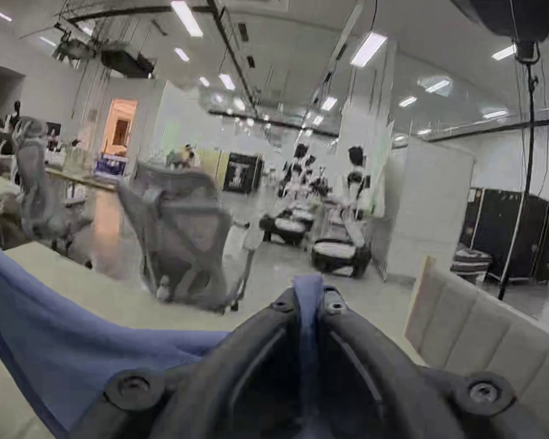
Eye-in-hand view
**Question:** From where the camera sits, does the point at 364,286 lie nearer than the point at 259,297?
**Answer:** No

**Question:** how far away is the point at 458,165 from the camera in this shot
Reply in plain English.
**Answer:** From the viewpoint of this photo, the point at 458,165 is 2.38 meters away.

**Question:** Work out how far the point at 202,150 is from the camera's viewpoint. Reply in plain English.
**Answer:** The point at 202,150 sits 7.49 meters from the camera.

**Question:** Find the depth of the point at 131,295. Reply in plain English.
**Answer:** In this image, the depth of the point at 131,295 is roughly 0.91 meters.

**Question:** How far is the point at 364,286 from the point at 202,150? Reply in plain English.
**Answer:** The real-world distance between the point at 364,286 and the point at 202,150 is approximately 6.69 meters.

**Question:** How much distance separates the camera from the point at 320,17? Reply in plain English.
**Answer:** In this image, the depth of the point at 320,17 is roughly 4.39 meters.

